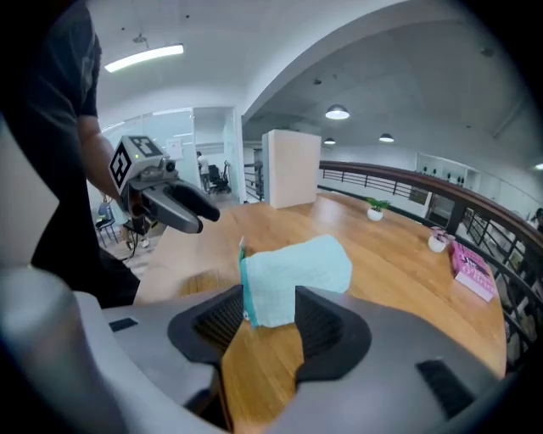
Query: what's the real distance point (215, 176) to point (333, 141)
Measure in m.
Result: Around 5.58 m.
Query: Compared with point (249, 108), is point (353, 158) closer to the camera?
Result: No
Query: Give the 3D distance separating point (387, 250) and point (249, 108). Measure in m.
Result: 2.97 m
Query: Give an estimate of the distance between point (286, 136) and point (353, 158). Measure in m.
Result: roughly 6.81 m
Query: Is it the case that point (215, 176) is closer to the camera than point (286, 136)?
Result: No
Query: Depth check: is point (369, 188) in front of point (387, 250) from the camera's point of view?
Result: No
